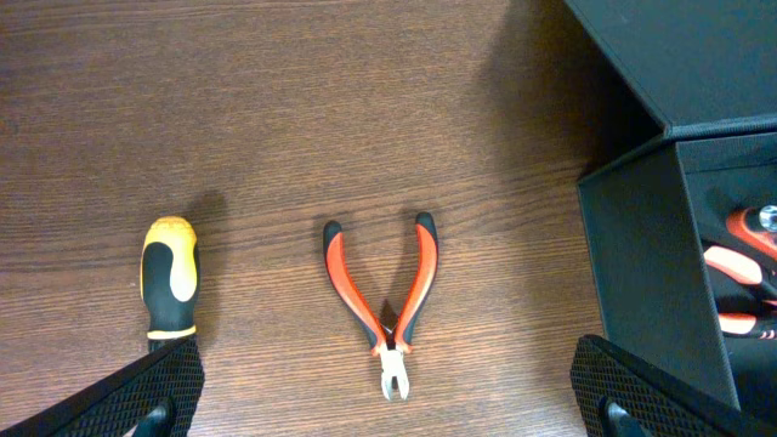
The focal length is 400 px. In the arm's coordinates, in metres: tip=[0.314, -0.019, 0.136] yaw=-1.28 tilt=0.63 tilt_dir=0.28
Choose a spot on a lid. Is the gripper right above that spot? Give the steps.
Lid: pixel (688, 49)
Going straight down, the gripper lands at: (385, 316)
Error right in the picture ≈ 0.160 m
Error up in the picture ≈ 0.143 m
Picture right, in the arm's axes = (cos(yaw), sin(yaw)) = (cos(-1.28), sin(-1.28)) = (0.287, -0.958)
Picture up, in the arm's axes = (-sin(yaw), cos(yaw)) = (0.958, 0.287)
Move = error right × picture right + error up × picture up = 0.160 × (0.287, -0.958) + 0.143 × (0.958, 0.287) = (0.183, -0.112) m
Goal = tip + move = (0.314, -0.019) + (0.183, -0.112) = (0.497, -0.131) m
Length of the move = √(0.183² + (-0.112)²) = 0.215 m
Lined up (within 0.02 m)? 0.215 ≥ 0.02, so no
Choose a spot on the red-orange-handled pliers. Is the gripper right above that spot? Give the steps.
Red-orange-handled pliers: pixel (390, 344)
Going straight down, the gripper lands at: (385, 316)
Error right in the picture ≈ 0.003 m
Error up in the picture ≈ -0.015 m
Picture right, in the arm's axes = (cos(yaw), sin(yaw)) = (cos(-1.28), sin(-1.28)) = (0.287, -0.958)
Picture up, in the arm's axes = (-sin(yaw), cos(yaw)) = (0.958, 0.287)
Move = error right × picture right + error up × picture up = 0.003 × (0.287, -0.958) + (-0.015) × (0.958, 0.287) = (-0.014, -0.007) m
Goal = tip + move = (0.314, -0.019) + (-0.014, -0.007) = (0.300, -0.026) m
Length of the move = √((-0.014)² + (-0.007)²) = 0.016 m
Lined up (within 0.02 m)? 0.016 < 0.02, so yes
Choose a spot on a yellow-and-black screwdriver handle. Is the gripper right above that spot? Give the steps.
Yellow-and-black screwdriver handle: pixel (171, 256)
Going straight down, the gripper lands at: (385, 316)
Error right in the picture ≈ -0.116 m
Error up in the picture ≈ 0.032 m
Picture right, in the arm's axes = (cos(yaw), sin(yaw)) = (cos(-1.28), sin(-1.28)) = (0.287, -0.958)
Picture up, in the arm's axes = (-sin(yaw), cos(yaw)) = (0.958, 0.287)
Move = error right × picture right + error up × picture up = -0.116 × (0.287, -0.958) + 0.032 × (0.958, 0.287) = (-0.003, 0.120) m
Goal = tip + move = (0.314, -0.019) + (-0.003, 0.120) = (0.311, 0.101) m
Length of the move = √((-0.003)² + 0.120²) = 0.120 m
Lined up (within 0.02 m)? 0.120 ≥ 0.02, so no
